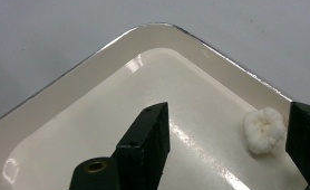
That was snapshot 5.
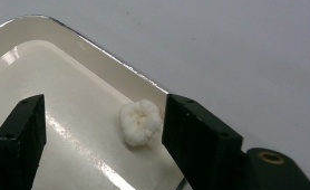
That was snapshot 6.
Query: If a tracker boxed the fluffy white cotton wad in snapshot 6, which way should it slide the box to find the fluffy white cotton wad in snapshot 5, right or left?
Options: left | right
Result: right
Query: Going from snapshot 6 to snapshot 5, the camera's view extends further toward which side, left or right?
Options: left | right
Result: left
